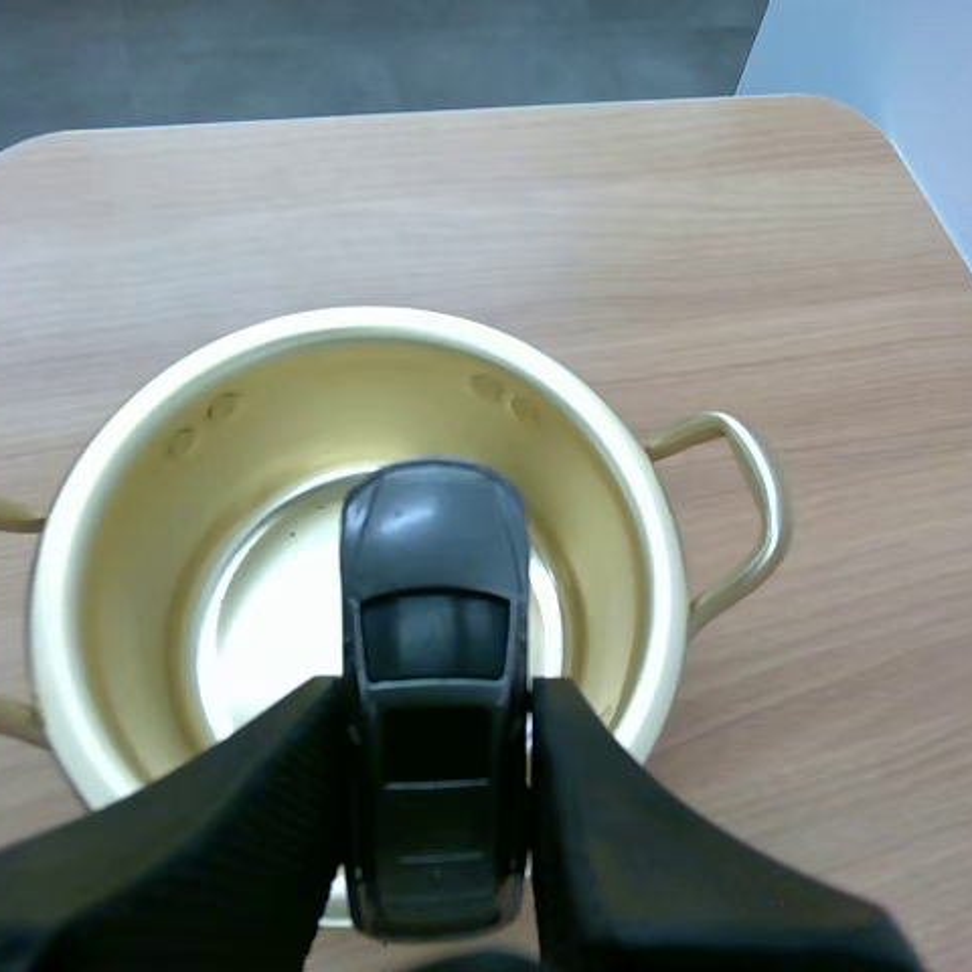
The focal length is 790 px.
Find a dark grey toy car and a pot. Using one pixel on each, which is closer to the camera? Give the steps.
Dark grey toy car: at (432, 687), depth ≈ 10.2 cm
Pot: at (138, 505), depth ≈ 21.7 cm
Compare the depths: 10.2 < 21.7
Closer: dark grey toy car
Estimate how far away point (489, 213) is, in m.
0.354
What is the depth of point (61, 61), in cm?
135.0
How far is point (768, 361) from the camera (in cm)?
33.9
